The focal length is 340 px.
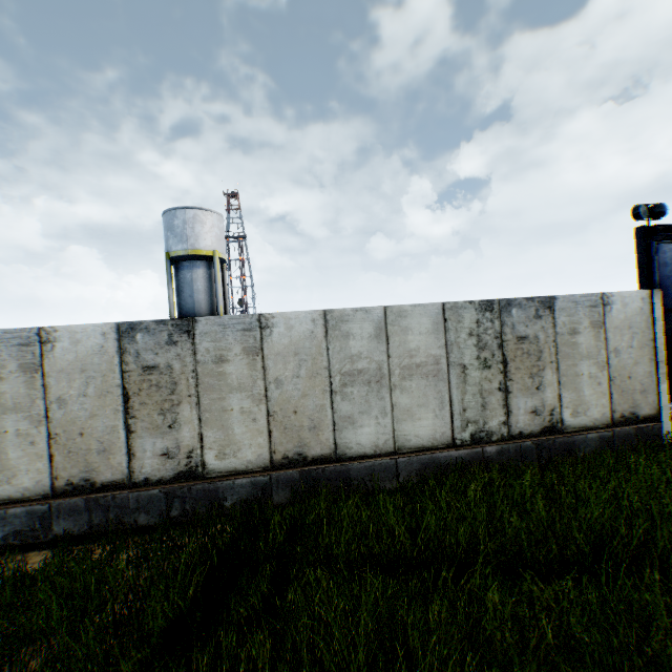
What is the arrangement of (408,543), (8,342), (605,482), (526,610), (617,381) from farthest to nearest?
1. (617,381)
2. (605,482)
3. (8,342)
4. (408,543)
5. (526,610)

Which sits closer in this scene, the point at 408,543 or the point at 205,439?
the point at 408,543

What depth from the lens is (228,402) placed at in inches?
244

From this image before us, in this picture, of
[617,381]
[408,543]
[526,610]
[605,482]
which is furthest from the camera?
[617,381]

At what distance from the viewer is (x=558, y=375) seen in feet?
23.5

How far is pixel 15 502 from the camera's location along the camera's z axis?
569 cm

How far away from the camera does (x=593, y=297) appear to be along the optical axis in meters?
7.30

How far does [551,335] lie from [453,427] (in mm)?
2923

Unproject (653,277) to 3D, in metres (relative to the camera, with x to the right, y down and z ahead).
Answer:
(10.78, -1.98, 11.40)

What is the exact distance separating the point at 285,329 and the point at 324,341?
0.80 metres

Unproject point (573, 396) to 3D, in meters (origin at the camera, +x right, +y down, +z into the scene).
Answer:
(5.11, 1.30, 7.22)

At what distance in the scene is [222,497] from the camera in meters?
6.13

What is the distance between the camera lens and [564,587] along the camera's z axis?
147 inches

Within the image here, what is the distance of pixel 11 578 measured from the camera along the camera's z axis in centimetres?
457

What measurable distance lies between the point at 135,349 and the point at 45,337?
1.46m

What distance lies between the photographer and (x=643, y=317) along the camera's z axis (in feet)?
24.5

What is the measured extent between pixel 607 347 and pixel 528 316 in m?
2.00

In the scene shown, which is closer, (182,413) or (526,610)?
(526,610)

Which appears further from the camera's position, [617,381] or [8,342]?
[617,381]

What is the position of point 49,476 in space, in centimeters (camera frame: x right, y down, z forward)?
(-491, 241, 577)

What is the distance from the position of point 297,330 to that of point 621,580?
5.42 metres

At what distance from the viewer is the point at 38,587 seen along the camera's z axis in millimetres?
4559

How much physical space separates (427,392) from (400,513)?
2370 mm
